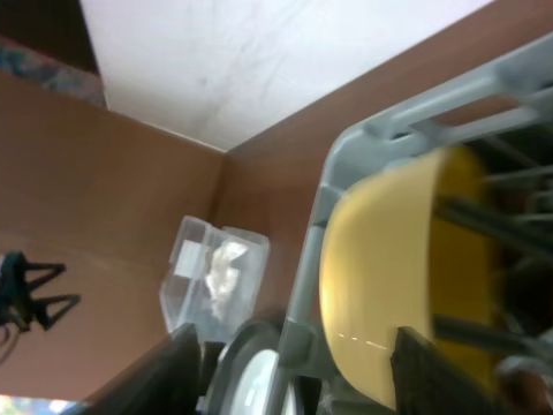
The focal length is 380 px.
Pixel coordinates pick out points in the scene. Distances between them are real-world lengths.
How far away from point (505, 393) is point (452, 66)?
0.890 ft

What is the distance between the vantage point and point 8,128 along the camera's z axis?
3.310ft

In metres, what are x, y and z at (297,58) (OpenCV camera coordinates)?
(0.030, -0.204, 0.509)

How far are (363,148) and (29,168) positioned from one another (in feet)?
3.480

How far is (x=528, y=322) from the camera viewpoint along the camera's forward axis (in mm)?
195

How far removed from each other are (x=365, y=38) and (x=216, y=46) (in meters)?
0.235

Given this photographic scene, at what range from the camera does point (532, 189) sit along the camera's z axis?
0.674 feet

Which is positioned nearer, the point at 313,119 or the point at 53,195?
the point at 313,119

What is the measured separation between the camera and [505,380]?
19.2cm

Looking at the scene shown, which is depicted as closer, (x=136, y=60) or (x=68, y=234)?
(x=136, y=60)

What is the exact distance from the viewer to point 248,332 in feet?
1.841

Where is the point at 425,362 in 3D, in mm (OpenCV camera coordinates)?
(29, 30, 71)

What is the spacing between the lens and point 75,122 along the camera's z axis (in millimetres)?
1064

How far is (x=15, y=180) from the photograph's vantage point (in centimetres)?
101.4

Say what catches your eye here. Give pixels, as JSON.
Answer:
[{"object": "bowl", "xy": [413, 277]}]

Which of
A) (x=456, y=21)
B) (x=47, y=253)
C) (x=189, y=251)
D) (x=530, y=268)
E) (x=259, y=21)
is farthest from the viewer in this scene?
(x=47, y=253)

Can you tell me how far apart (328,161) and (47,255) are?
3.384ft

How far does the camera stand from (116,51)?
685 mm
